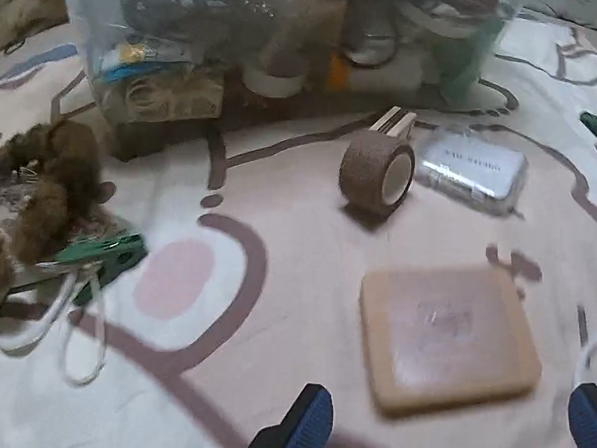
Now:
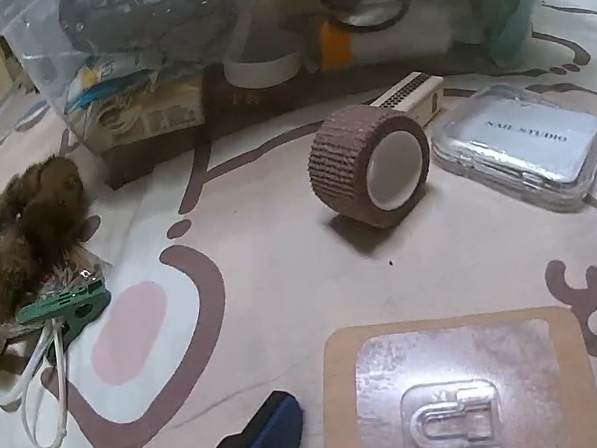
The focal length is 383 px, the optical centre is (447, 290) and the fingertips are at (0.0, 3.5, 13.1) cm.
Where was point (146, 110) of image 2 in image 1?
[176, 95]
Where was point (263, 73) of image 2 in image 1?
[279, 86]
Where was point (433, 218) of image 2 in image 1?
[412, 212]
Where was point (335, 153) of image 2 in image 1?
[365, 162]
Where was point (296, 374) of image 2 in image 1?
[331, 306]
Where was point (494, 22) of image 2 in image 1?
[450, 69]
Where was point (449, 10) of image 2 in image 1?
[420, 56]
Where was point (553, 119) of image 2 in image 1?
[491, 153]
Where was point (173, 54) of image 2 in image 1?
[214, 54]
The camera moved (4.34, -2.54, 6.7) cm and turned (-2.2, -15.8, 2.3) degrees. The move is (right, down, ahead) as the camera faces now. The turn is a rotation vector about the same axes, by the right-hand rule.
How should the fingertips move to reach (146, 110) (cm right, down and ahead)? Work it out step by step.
Same point in image 1: (176, 95)
Lens distortion: too large to triangulate
Depth by eye: about 15.0 cm
Right of the camera: about -17.3 cm
Down from the camera: about -10.3 cm
Offset = (right, down, depth) - fingertips = (-17.3, -10.3, 15.0) - (0.0, 3.5, 13.1) = (-17.3, -13.8, 1.9) cm
Would closing now pinch that exact spot? no
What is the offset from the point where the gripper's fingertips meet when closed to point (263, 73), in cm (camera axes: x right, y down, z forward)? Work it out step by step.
Same point in image 1: (279, 86)
Lens distortion: significant, but it mostly cancels in the depth
Without the rotation = (279, 86) rotated by (2.2, 15.8, -2.3) degrees = (384, 88)
Shift in x = 384 - 263 = 121 px
Pixels from centre = 384 - 447 = -63 px
Depth = (focal length * move right - pixels from centre * move ahead) / shift = (383 * 4.34 - (-63) * 6.7) / 121 = (1662.22 - (-422.1)) / 121 = 2084.32 / 121 = 17.2 cm
Right of the camera: about -10.4 cm
Down from the camera: about -12.2 cm
Offset = (right, down, depth) - fingertips = (-10.4, -12.2, 17.2) - (0.0, 3.5, 13.1) = (-10.4, -15.7, 4.1) cm
Would closing now pinch that exact spot? no
